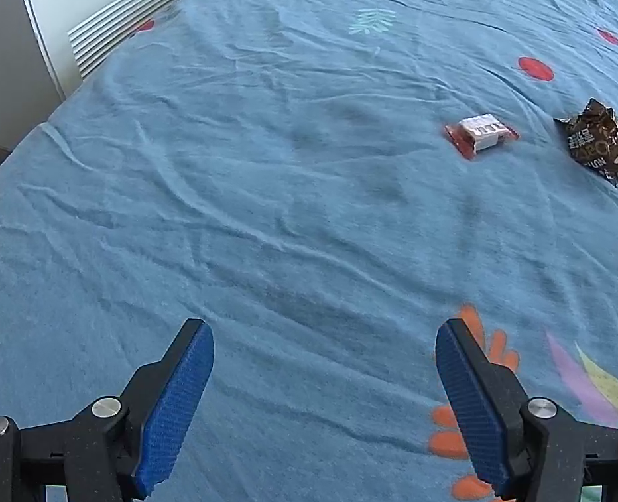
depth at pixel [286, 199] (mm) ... 273
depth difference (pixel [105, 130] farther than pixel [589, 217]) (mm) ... 70
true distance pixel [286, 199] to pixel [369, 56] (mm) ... 204
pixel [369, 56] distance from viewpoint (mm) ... 373
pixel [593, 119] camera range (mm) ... 268
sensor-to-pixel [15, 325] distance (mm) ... 221
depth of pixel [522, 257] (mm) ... 240
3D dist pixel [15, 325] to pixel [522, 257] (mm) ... 342
